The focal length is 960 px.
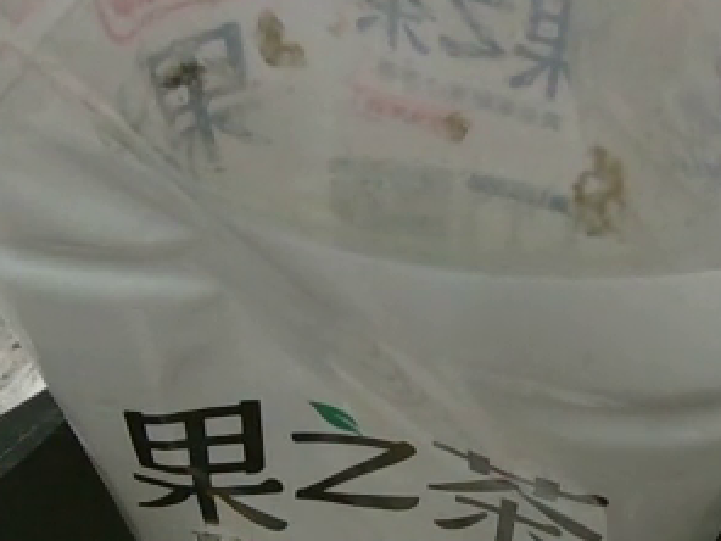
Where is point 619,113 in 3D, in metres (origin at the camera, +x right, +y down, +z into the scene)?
(0.020, -0.012, 0.072)

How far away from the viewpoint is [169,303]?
81 millimetres

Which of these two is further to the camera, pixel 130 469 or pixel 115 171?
pixel 130 469

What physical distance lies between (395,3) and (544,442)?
0.038 meters

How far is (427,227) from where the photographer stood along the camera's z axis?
72mm

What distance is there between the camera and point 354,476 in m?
0.092

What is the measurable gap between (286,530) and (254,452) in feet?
0.046

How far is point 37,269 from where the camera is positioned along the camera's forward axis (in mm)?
81

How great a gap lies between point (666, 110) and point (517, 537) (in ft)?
0.149

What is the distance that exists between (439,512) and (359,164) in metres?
0.039

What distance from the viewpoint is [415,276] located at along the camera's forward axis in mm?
73

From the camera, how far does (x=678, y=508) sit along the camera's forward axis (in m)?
0.090

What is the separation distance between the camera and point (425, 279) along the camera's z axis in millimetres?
73

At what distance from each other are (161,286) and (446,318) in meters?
0.024

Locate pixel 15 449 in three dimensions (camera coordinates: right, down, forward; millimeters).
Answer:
(-35, 18, 103)

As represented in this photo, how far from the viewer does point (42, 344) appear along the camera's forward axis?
0.090 metres

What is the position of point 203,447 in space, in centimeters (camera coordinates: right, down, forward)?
(-1.5, 1.7, 9.5)

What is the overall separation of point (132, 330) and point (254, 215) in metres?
0.018

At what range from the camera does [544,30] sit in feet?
0.237

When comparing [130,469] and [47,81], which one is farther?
[130,469]
